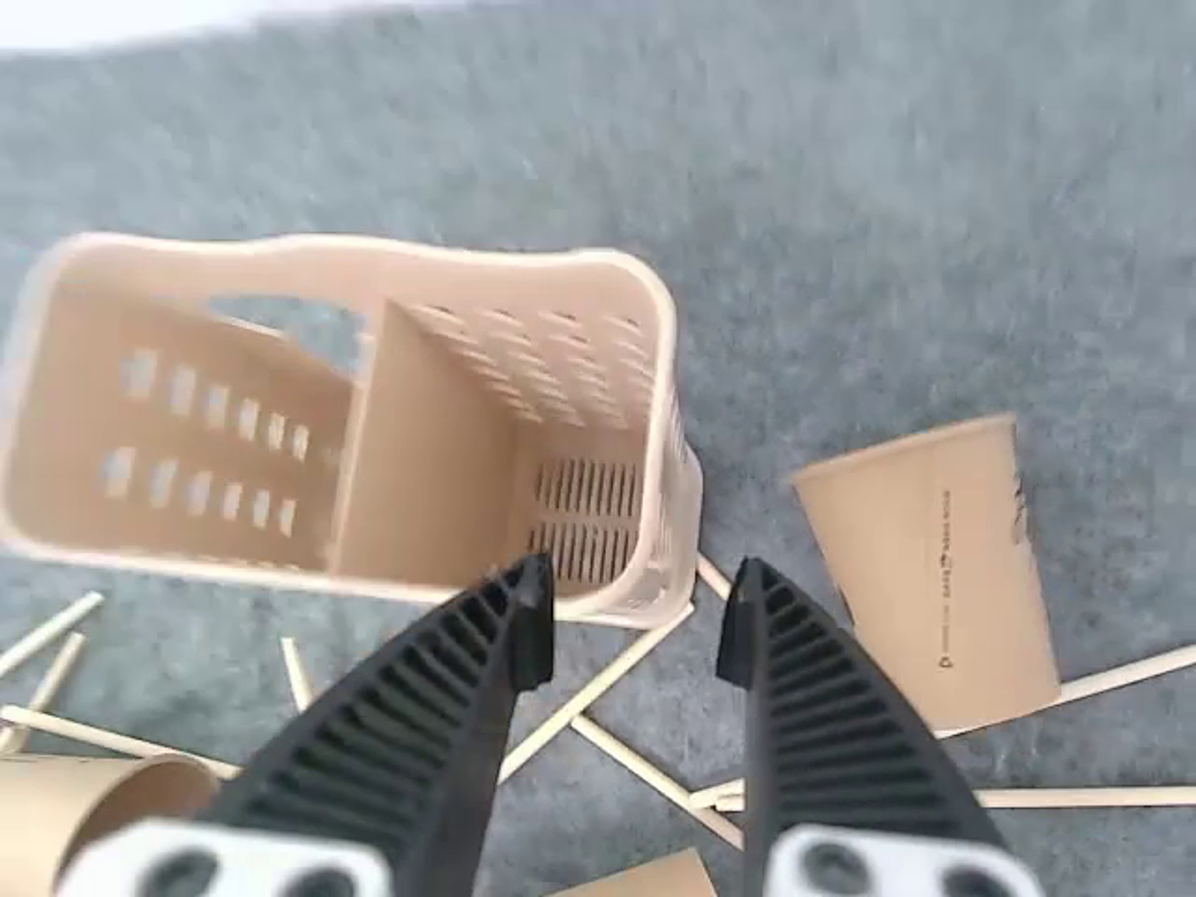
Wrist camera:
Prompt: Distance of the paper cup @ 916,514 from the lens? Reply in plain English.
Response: From where the picture was taken, the paper cup @ 916,514 is about 24.7cm away.

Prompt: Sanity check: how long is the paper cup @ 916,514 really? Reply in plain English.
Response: Tip to tip, the paper cup @ 916,514 measures about 8.7cm.

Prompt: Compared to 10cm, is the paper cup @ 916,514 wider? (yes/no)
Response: No

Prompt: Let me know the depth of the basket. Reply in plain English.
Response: The z-distance from the camera to the basket is 24.6cm.

